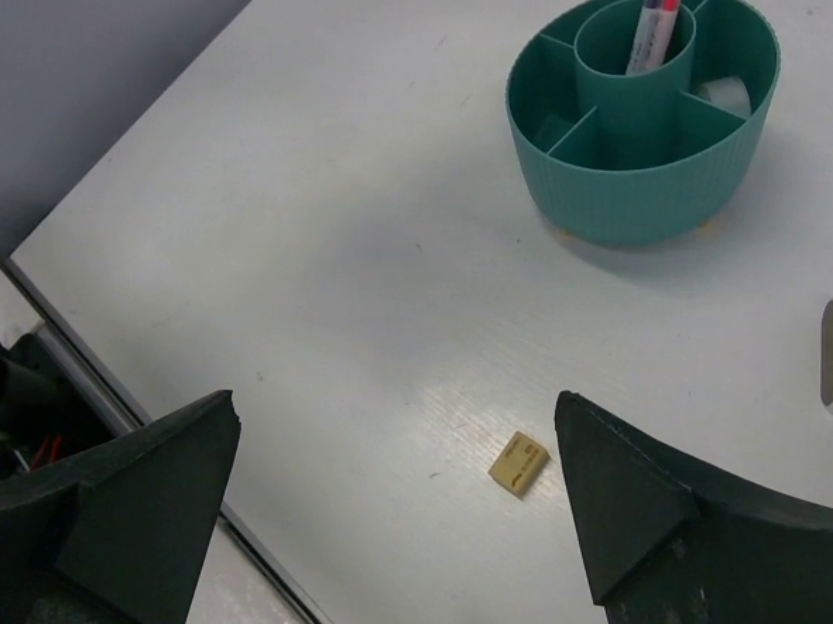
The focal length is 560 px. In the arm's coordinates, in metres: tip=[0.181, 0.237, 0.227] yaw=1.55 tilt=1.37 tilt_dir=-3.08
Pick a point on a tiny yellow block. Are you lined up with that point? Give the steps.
Tiny yellow block: pixel (524, 458)
Spot straight below the gripper: (530, 524)
Offset right in the picture ≈ 0.001 m
Offset up in the picture ≈ 0.037 m
Picture right, in the arm's axes = (cos(yaw), sin(yaw)) = (cos(1.55), sin(1.55)) = (0.021, 1.000)
Picture up, in the arm's axes = (-sin(yaw), cos(yaw)) = (-1.000, 0.021)
Move = offset right × picture right + offset up × picture up = 0.001 × (0.021, 1.000) + 0.037 × (-1.000, 0.021) = (-0.037, 0.002) m
Goal = tip + move = (0.181, 0.237) + (-0.037, 0.002) = (0.144, 0.239) m
Distance to move = √((-0.037)² + 0.002²) = 0.037 m
Lined up (within 0.02 m)? 0.037 ≥ 0.02, so no
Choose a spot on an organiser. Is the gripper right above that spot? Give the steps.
Organiser: pixel (619, 180)
Spot straight below the gripper: (530, 524)
Offset right in the picture ≈ 0.078 m
Offset up in the picture ≈ 0.162 m
Picture right, in the arm's axes = (cos(yaw), sin(yaw)) = (cos(1.55), sin(1.55)) = (0.021, 1.000)
Picture up, in the arm's axes = (-sin(yaw), cos(yaw)) = (-1.000, 0.021)
Move = offset right × picture right + offset up × picture up = 0.078 × (0.021, 1.000) + 0.162 × (-1.000, 0.021) = (-0.160, 0.081) m
Goal = tip + move = (0.181, 0.237) + (-0.160, 0.081) = (0.021, 0.318) m
Distance to move = √((-0.160)² + 0.081²) = 0.179 m
Lined up (within 0.02 m)? 0.179 ≥ 0.02, so no
